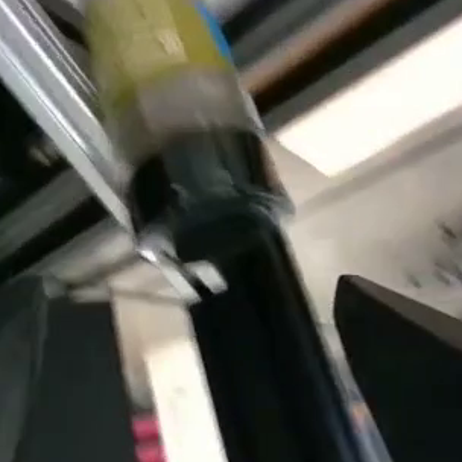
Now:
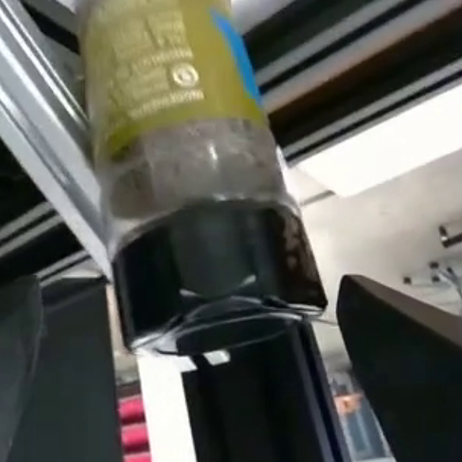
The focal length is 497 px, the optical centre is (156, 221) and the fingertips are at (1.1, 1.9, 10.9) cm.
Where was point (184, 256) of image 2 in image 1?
[173, 167]
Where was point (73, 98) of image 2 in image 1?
[85, 77]
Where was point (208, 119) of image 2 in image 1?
[189, 71]
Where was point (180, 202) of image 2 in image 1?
[169, 132]
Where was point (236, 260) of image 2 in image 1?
[214, 164]
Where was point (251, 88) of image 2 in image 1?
[223, 51]
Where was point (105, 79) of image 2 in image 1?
[109, 53]
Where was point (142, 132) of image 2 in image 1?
[137, 86]
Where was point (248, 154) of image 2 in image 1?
[221, 94]
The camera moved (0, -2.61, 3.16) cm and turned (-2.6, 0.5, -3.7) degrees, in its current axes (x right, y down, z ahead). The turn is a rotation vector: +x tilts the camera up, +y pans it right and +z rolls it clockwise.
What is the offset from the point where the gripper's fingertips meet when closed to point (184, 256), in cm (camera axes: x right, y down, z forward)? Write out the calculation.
In image 1: (173, 167)
Lens distortion: small
Corrected for the turn = (173, 167) rotated by (2.6, -0.5, 3.7) degrees = (173, 145)
Parallax in y = 145 - 256 = -111 px
Pixels from centre = 145 - 221 = -76 px
Depth = (focal length · move down - pixels from centre · move ahead) / parallax = (497 · (-2.61) - (-76) · 3.16) / (-111) = (-1297.17 - (-240.16)) / (-111) = -1057.01 / (-111) = 9.5 cm
Right of the camera = (x - centre x) · depth / focal length = (184 - 156) · 9.5 / 497 = 0.5 cm
Down from the camera = (y - centre y) · depth / focal length = (256 - 221) · 9.5 / 497 = 0.7 cm
From the fingertips = (right, down, depth) - fingertips = (0.5, 0.7, 9.5) - (1.1, 1.9, 10.9) = (-0.6, -1.2, -1.4) cm
Between the fingers? maybe
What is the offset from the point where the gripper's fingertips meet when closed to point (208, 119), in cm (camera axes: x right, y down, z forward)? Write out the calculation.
In image 1: (189, 71)
Lens distortion: small
Corrected for the turn = (189, 71) rotated by (2.6, -0.5, 3.7) degrees = (196, 49)
Parallax in y = 49 - 119 = -70 px
Pixels from centre = 49 - 221 = -172 px
Depth = (focal length · move down - pixels from centre · move ahead) / parallax = (497 · (-2.61) - (-172) · 3.16) / (-70) = (-1297.17 - (-543.52)) / (-70) = -753.65 / (-70) = 10.8 cm
Right of the camera = (x - centre x) · depth / focal length = (208 - 156) · 10.8 / 497 = 1.1 cm
Down from the camera = (y - centre y) · depth / focal length = (119 - 221) · 10.8 / 497 = -2.2 cm
From the fingertips = (right, down, depth) - fingertips = (1.1, -2.2, 10.8) - (1.1, 1.9, 10.9) = (0.0, -4.1, -0.1) cm
Between the fingers? no
